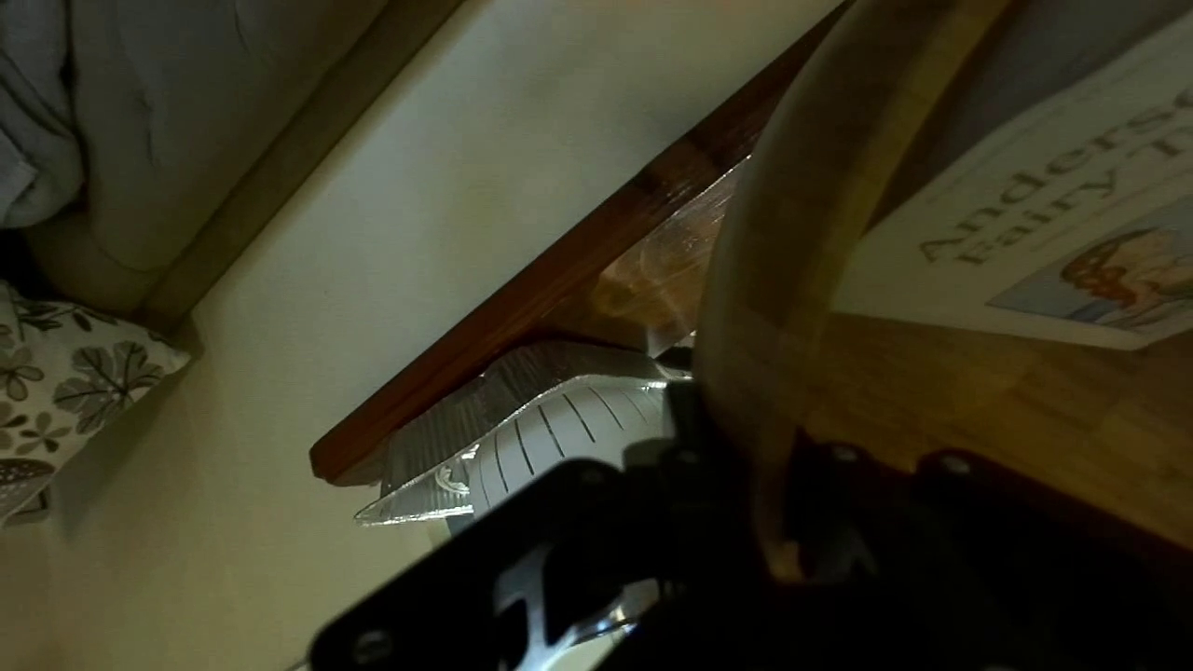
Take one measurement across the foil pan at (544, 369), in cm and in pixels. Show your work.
Actual size ≈ 25.8 cm
Opposite edges: (356, 515), (620, 350)
Apparent size = √((620 - 356)² + (515 - 350)²) = 311 px
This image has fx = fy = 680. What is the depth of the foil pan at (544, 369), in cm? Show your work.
Depth = focal length · actual size / apparent size = 680 · 25.8 / 311 = 56.4 cm
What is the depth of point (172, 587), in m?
0.904
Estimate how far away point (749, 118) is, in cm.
45.8
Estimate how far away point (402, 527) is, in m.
0.700
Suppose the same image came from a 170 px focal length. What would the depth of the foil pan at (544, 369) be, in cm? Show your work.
Depth = focal length · actual size / apparent size = 170 · 25.8 / 311 = 14.1 cm
